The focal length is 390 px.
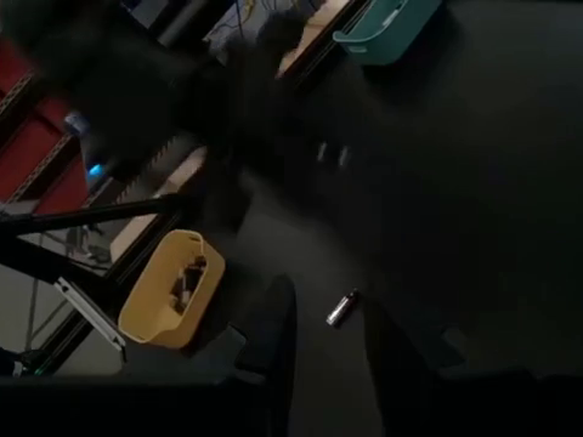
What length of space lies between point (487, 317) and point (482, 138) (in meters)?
0.189

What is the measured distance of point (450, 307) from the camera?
0.339 meters

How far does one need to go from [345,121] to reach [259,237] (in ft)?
0.661

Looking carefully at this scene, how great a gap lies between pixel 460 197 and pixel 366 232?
0.338ft

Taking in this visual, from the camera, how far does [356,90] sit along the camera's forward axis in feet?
1.906

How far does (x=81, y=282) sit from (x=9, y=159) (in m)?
2.155

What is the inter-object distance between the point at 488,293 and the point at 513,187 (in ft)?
0.342

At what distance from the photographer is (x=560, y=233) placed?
31.7cm

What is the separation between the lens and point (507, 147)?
0.385 m

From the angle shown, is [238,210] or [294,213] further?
[294,213]

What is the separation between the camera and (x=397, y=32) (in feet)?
1.751

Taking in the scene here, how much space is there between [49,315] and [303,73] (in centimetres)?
300.5

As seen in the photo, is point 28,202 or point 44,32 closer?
point 44,32

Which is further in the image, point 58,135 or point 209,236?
point 58,135

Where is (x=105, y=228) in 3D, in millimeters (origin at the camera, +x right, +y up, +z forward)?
(-1443, -80, 3035)

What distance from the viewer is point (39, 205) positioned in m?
2.496

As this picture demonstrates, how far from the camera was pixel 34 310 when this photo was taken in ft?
9.988

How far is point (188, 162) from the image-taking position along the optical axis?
800 mm

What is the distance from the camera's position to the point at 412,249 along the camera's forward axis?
390 millimetres

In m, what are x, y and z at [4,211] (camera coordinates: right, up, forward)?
(-1.788, 0.041, 2.423)

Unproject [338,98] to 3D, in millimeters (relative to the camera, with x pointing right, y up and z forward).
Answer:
(70, 180, 598)

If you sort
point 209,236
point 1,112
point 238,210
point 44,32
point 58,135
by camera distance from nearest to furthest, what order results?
1. point 44,32
2. point 238,210
3. point 209,236
4. point 1,112
5. point 58,135

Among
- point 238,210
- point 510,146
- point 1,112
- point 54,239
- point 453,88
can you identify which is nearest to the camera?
point 238,210
